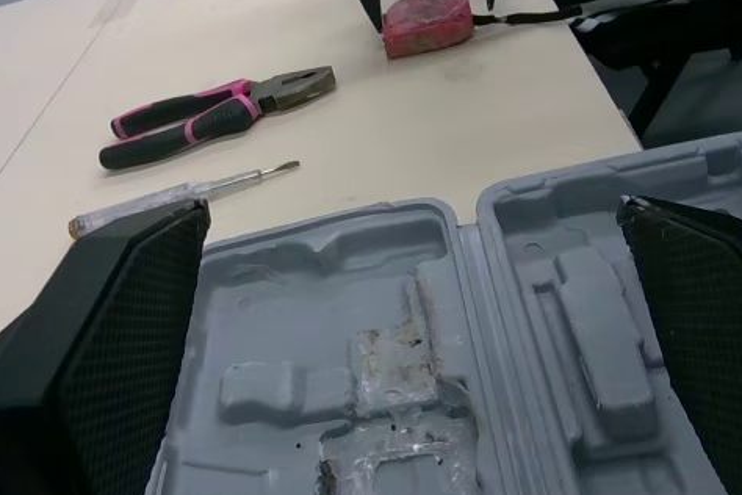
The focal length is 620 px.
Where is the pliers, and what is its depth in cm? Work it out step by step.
Pixel: (218, 112)
Endpoints: (102, 149), (332, 72)
Size in pixels = sqrt((332 - 102)^2 + (149 - 72)^2) = 243 px
Actual size ≈ 15.4 cm
Distance = focal length * actual size / size in pixels = 620 * 15.4 / 243 = 39.3 cm
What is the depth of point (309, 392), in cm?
21.5
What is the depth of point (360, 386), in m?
0.215
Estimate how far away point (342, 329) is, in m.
0.239
